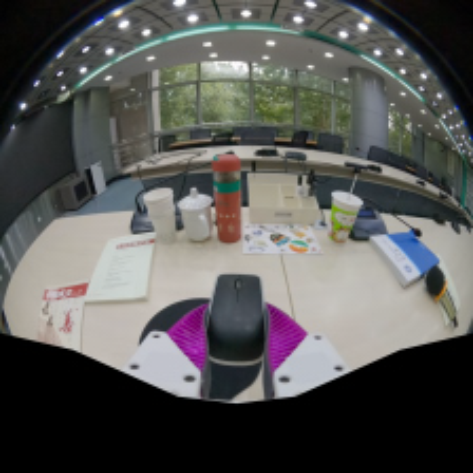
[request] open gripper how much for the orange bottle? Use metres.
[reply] 0.055
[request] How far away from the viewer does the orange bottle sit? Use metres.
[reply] 0.387
